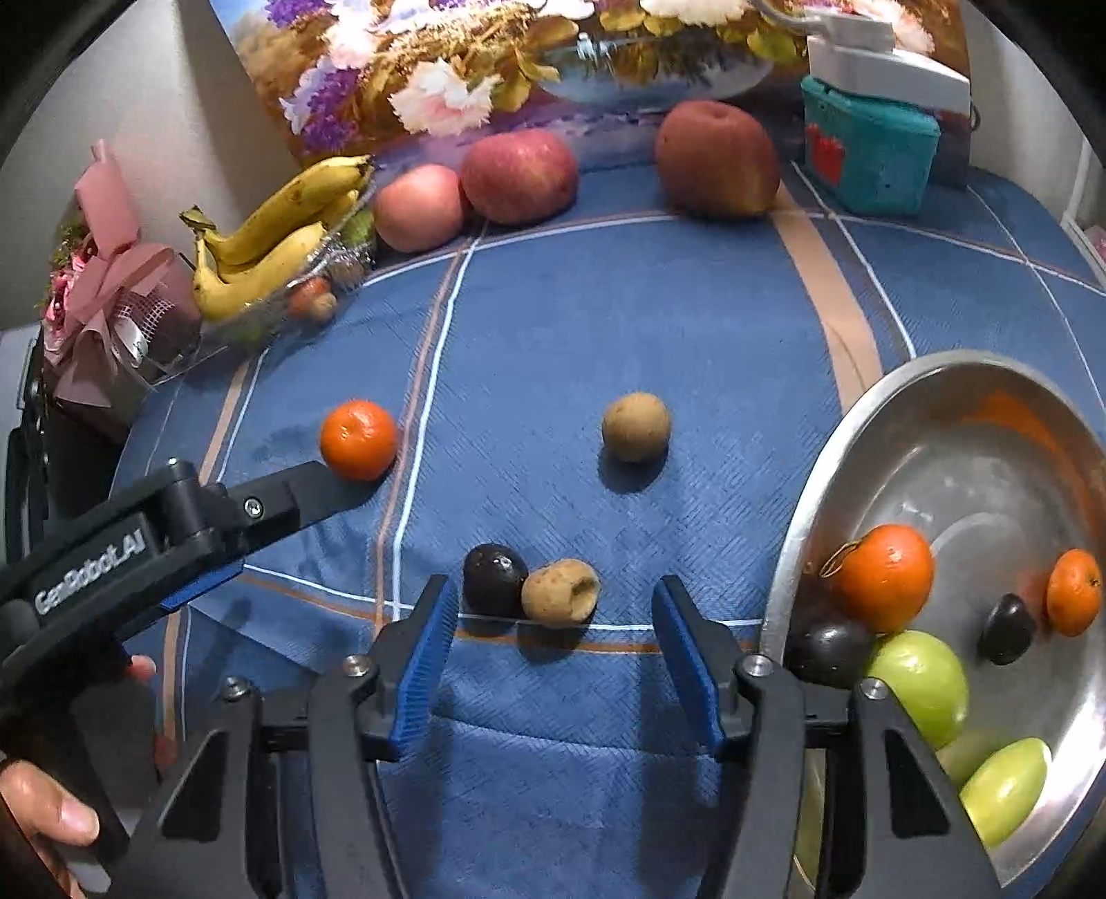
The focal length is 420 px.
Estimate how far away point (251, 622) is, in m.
0.19
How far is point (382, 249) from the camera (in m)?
0.28
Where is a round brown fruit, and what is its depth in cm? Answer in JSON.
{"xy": [716, 157], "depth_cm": 16.2}
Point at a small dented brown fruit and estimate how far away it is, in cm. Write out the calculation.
Location: (562, 591)
Edge pixels: (522, 604), (599, 584)
Apparent size = sqrt((599 - 522)**2 + (604 - 584)**2) = 80 px
Actual size ~ 2.7 cm
Depth = focal length * actual size / apparent size = 420 * 2.7 / 80 = 14.2 cm
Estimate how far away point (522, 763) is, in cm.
12.8
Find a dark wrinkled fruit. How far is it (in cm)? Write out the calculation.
Location: (497, 572)
Edge pixels: (490, 614), (499, 544)
Apparent size = sqrt((499 - 490)**2 + (614 - 544)**2) = 71 px
Actual size ~ 2.6 cm
Depth = focal length * actual size / apparent size = 420 * 2.6 / 71 = 15.4 cm
